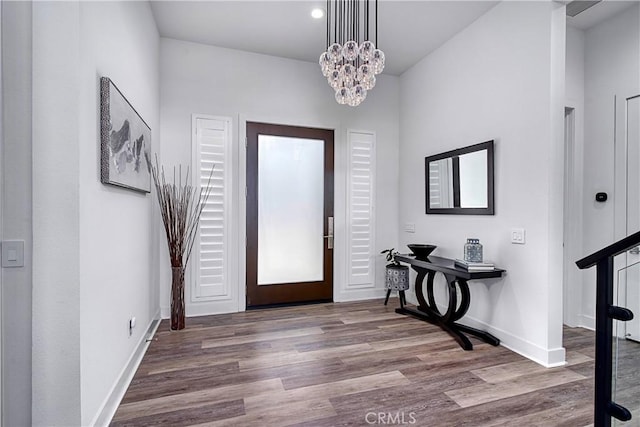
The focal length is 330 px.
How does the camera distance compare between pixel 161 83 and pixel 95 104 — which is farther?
pixel 161 83

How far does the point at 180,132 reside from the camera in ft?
12.5

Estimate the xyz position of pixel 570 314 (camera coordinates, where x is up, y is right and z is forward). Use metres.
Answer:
(-1.11, 2.74, 3.62)

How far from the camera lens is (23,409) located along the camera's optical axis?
1561 mm

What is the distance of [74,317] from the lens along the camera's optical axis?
5.18 ft

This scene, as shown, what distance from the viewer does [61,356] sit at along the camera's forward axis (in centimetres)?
157

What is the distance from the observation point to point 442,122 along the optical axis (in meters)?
3.89

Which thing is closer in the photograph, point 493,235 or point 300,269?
point 493,235

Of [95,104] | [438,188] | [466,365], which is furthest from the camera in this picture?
[438,188]

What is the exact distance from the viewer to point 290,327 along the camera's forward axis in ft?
11.5

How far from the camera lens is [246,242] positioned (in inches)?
160

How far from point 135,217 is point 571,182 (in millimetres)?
4344

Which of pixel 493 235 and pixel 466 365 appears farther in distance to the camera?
pixel 493 235

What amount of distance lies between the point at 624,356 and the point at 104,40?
3.14 m

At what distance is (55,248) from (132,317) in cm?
127

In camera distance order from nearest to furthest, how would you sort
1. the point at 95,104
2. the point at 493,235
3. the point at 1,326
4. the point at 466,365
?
the point at 1,326 → the point at 95,104 → the point at 466,365 → the point at 493,235

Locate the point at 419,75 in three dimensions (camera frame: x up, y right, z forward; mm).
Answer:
(1810, 1305, 4328)

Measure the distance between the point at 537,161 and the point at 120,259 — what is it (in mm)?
3338

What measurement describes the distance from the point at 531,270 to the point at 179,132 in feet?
12.6

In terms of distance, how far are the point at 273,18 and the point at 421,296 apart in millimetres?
3385

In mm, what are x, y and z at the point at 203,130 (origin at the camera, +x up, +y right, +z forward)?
(979, -1374, 3893)

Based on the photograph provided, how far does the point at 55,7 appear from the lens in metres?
1.53

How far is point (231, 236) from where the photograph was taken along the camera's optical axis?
3.98 metres
